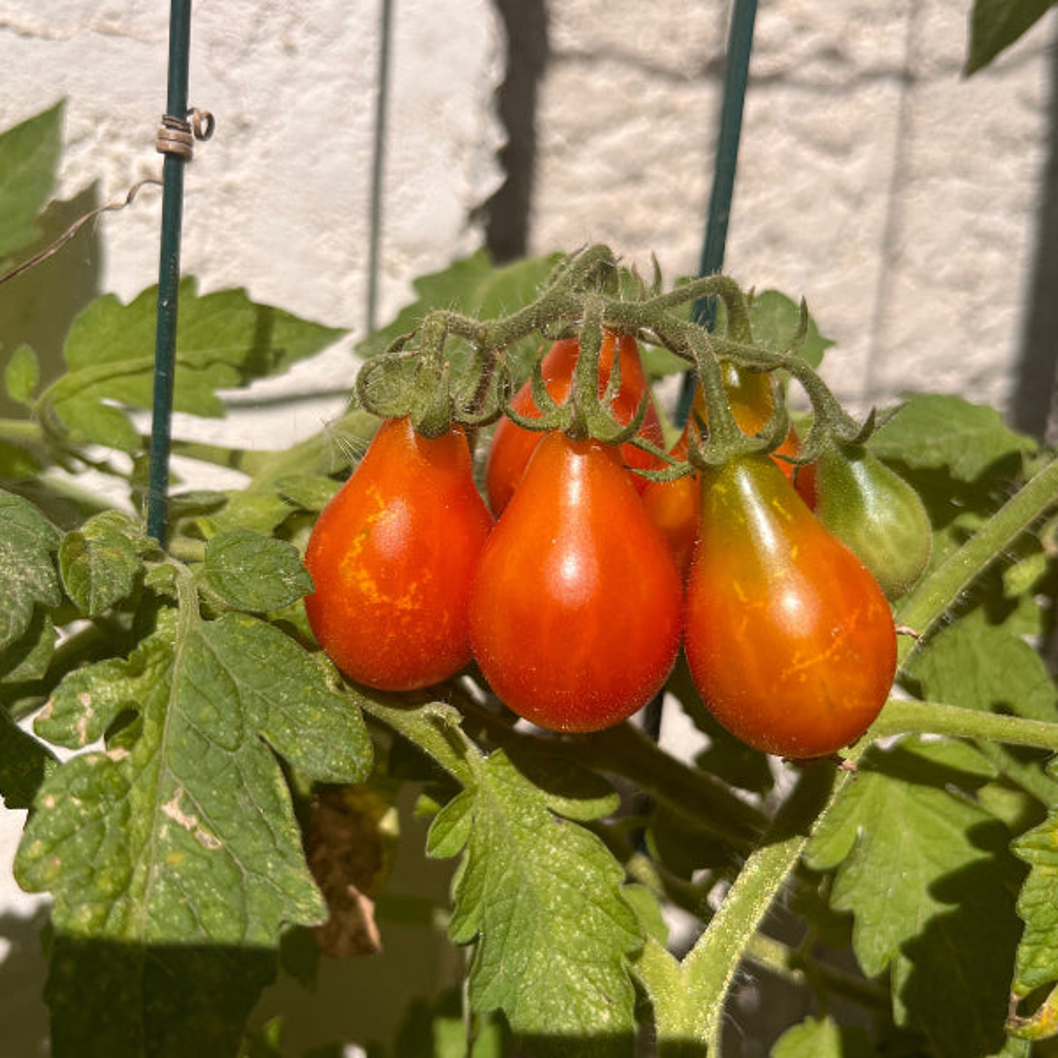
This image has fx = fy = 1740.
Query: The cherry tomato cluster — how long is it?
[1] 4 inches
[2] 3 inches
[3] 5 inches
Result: [1] 4 inches
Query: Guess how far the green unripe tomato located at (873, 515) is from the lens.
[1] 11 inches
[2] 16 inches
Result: [1] 11 inches
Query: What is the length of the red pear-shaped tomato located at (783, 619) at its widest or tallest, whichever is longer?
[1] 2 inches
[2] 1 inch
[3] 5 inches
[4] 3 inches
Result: [1] 2 inches
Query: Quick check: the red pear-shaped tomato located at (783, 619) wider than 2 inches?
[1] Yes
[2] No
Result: [2] No
